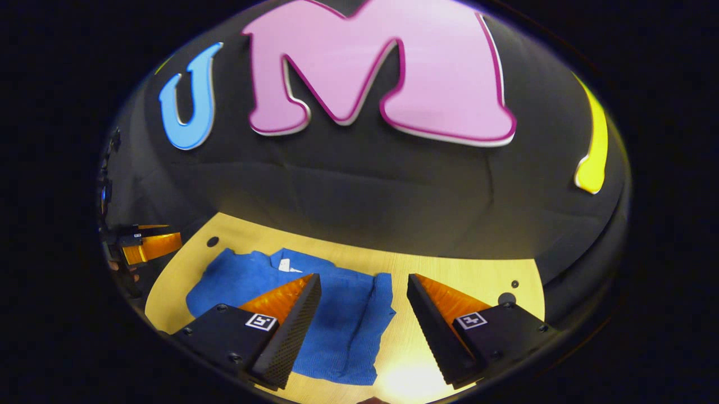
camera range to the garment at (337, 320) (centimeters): 26.2
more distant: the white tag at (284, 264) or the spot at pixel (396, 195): white tag at (284, 264)
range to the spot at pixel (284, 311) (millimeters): 82
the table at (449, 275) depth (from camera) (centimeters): 33.6
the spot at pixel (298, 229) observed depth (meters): 0.443
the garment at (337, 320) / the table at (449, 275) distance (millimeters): 256
